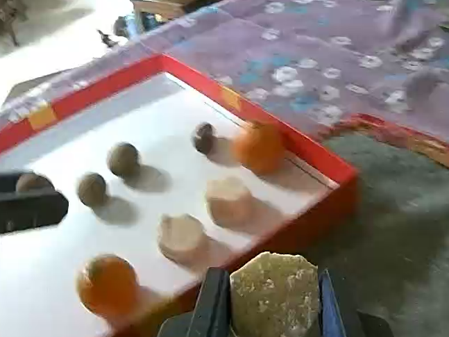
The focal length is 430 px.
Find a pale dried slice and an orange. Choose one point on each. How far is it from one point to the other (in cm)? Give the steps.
Pale dried slice: pixel (183, 239), depth ≈ 23.2 cm
Orange: pixel (106, 286), depth ≈ 20.1 cm
Gap in the image plane ≈ 4.1 cm
Depth gap = 23.2 - 20.1 = 3.1 cm
Straight-line distance = sqrt(gap in the image plane^2 + depth gap^2) = sqrt(4.1^2 + 3.1^2) = 5.1 cm
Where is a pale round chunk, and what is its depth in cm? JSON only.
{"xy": [275, 292], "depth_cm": 11.2}
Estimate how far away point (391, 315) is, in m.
0.205
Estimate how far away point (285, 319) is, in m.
0.109
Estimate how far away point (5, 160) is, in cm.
33.7
